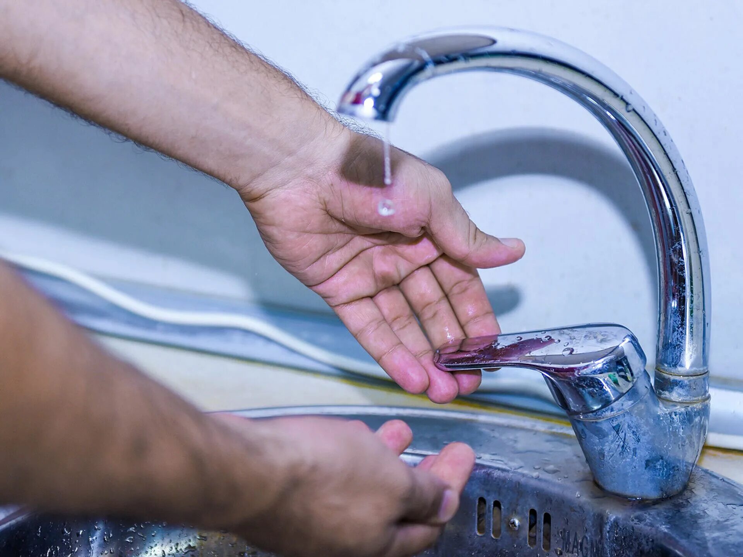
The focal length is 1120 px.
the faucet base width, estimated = 0.060m
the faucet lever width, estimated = 0.038m
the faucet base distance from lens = 0.585m
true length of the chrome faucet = 0.252m
